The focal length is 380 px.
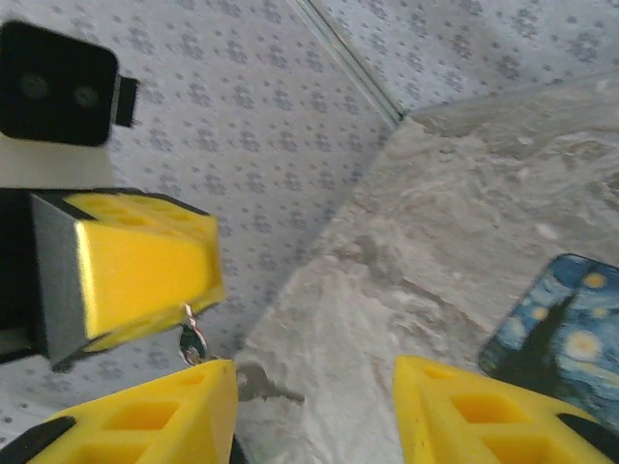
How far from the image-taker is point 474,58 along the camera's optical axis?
66.0cm

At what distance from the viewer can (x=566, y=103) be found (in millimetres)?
537

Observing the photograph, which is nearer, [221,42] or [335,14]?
[221,42]

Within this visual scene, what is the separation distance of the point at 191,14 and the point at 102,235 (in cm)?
73.9

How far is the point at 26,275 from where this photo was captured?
14.1cm

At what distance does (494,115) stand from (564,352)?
47.6 centimetres

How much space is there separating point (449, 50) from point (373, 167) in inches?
10.35

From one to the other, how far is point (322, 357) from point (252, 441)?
16.5 centimetres

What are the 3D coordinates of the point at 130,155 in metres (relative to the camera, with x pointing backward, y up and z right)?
(-0.686, 0.141, -0.330)

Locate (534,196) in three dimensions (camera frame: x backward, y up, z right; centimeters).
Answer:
(-47.8, 4.6, 28.5)

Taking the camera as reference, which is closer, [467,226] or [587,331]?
[587,331]

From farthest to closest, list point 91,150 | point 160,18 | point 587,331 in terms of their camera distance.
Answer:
point 160,18 → point 587,331 → point 91,150

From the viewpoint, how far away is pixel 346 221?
30.18 inches

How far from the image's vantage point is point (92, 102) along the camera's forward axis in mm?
157

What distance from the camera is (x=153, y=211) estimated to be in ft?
0.452

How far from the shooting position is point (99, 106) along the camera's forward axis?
0.160 meters

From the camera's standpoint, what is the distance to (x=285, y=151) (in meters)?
0.823
